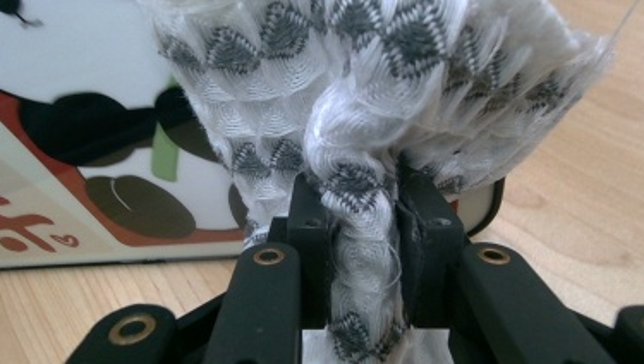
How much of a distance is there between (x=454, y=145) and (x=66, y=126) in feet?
0.370

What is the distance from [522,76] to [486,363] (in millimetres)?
53

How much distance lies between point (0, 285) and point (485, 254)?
0.251m

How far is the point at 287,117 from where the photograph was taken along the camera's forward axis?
0.268 feet

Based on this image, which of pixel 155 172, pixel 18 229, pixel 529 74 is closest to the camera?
pixel 529 74

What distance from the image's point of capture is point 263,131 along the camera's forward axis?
8.5 cm

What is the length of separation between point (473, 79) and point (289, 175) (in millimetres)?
46

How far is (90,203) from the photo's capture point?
147 millimetres

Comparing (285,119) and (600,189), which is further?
(600,189)

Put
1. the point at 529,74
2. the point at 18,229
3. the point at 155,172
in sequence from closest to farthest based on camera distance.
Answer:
the point at 529,74
the point at 155,172
the point at 18,229

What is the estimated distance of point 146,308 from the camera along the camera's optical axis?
0.061m

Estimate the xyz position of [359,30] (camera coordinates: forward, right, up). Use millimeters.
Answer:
(62, 6, 25)

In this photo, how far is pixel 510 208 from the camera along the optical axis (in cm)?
15.0

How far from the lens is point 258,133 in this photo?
8.5 centimetres

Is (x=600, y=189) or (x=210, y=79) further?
(x=600, y=189)

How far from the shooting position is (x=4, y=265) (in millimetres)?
202

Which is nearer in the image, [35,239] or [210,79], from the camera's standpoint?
[210,79]

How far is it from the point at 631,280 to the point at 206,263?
170 millimetres

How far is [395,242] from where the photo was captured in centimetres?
8.1

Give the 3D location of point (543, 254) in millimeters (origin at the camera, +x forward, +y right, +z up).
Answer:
(140, 84, -28)

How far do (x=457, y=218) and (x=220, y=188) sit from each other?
0.291 feet

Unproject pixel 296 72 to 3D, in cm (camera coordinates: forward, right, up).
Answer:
(7.5, -0.5, 2.2)

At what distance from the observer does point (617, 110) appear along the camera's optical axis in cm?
15.3
